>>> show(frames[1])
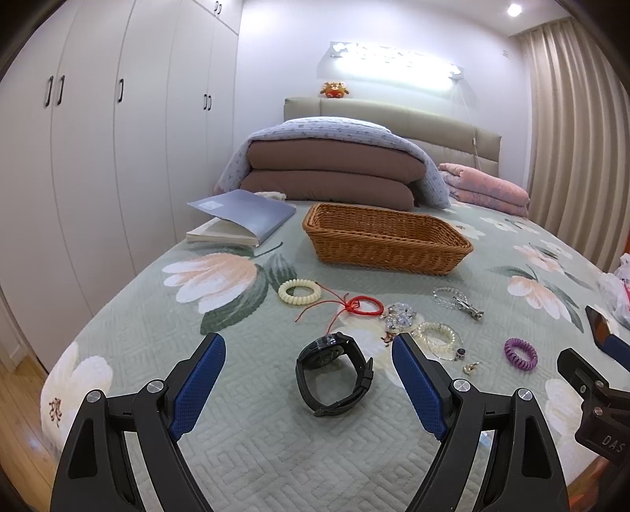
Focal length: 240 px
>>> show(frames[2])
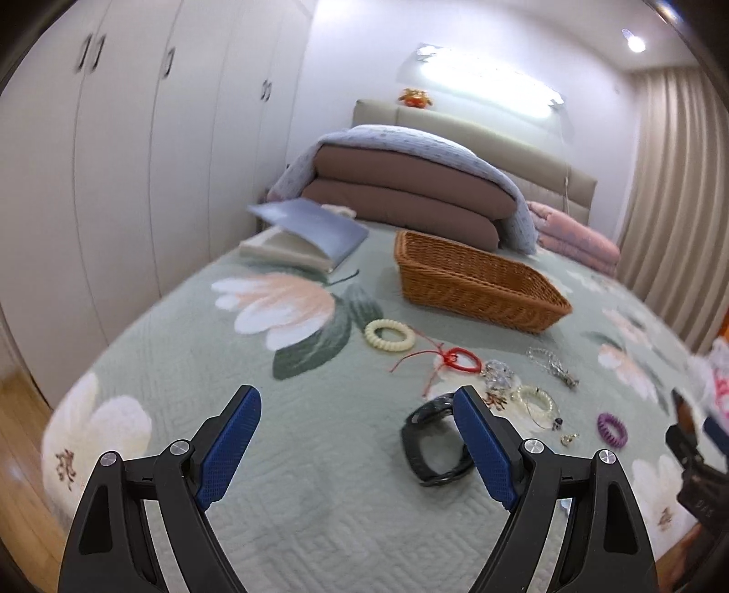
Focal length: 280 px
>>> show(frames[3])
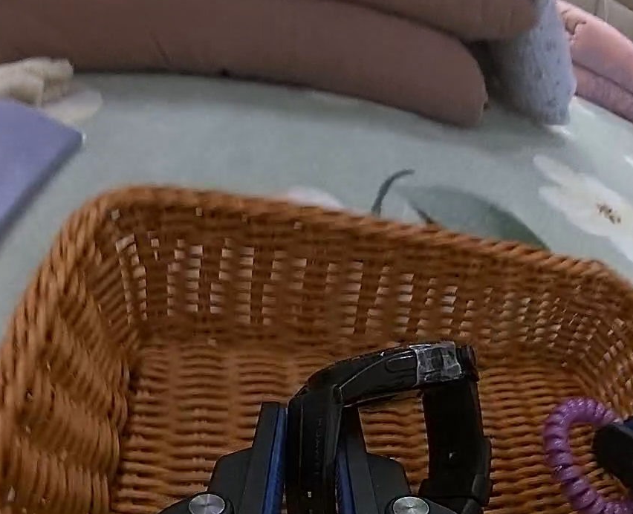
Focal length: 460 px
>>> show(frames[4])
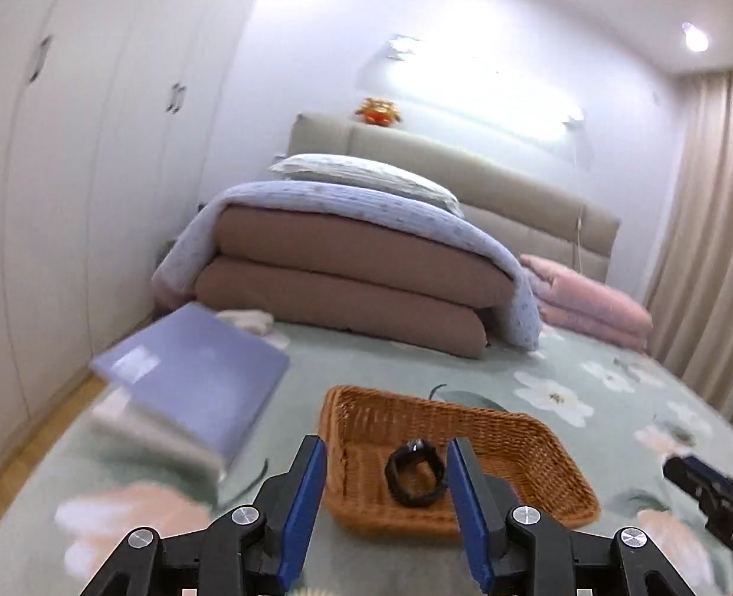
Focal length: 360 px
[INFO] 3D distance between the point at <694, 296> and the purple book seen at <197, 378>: 90.8in
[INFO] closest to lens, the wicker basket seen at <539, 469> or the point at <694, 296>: the wicker basket seen at <539, 469>
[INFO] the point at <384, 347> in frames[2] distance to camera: 11.3in
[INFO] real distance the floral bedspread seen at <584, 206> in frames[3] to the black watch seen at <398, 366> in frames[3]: 16.7in
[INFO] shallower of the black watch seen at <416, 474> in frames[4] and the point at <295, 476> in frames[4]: the point at <295, 476> in frames[4]
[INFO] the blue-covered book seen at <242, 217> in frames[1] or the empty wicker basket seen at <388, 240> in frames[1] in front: the empty wicker basket
